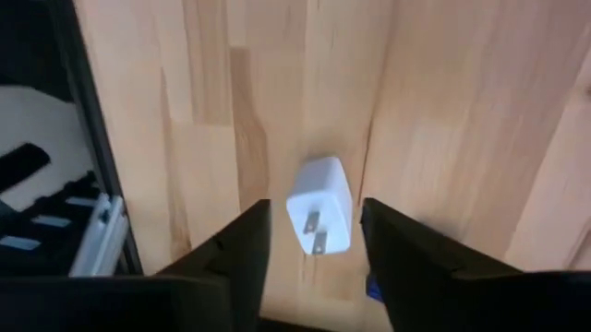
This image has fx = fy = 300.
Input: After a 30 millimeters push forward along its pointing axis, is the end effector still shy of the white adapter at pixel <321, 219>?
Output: yes
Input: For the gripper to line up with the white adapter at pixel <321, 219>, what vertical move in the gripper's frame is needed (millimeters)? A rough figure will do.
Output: down 28 millimeters
